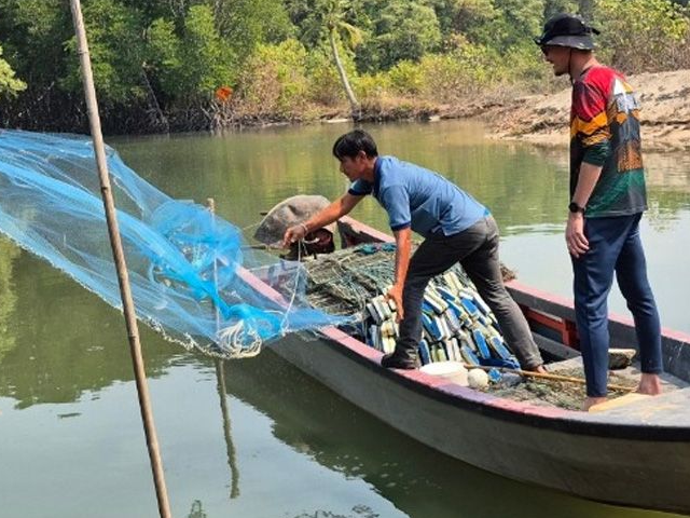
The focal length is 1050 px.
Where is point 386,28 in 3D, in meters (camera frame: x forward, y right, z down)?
(45.05, 1.76, -9.86)

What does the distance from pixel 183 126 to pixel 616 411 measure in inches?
1337

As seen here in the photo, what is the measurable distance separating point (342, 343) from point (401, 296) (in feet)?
1.91

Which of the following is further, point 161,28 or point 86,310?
point 161,28

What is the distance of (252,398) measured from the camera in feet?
20.4

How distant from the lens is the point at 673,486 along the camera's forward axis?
3.65m

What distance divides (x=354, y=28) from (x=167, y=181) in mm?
20642

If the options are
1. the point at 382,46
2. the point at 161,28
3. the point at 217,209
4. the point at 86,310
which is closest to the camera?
the point at 86,310

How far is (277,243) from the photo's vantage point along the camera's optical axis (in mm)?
9039

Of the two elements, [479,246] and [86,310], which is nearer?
[479,246]

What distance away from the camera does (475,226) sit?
193 inches

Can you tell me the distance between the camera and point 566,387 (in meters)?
4.86

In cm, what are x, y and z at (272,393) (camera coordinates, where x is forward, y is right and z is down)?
(630, -44, 81)

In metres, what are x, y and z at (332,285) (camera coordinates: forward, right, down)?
(6.46, -0.08, 0.16)

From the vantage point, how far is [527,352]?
515 centimetres

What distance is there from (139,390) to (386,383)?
6.69 feet

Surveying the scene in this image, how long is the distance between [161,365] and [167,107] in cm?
3122

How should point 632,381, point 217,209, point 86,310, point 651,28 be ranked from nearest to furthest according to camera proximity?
point 632,381 < point 86,310 < point 217,209 < point 651,28

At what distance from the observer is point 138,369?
118 inches

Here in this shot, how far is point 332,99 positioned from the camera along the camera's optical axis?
37597 millimetres

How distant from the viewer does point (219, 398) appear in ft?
20.2

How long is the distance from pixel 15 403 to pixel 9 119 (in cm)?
3364

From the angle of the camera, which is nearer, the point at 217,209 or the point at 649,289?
the point at 649,289
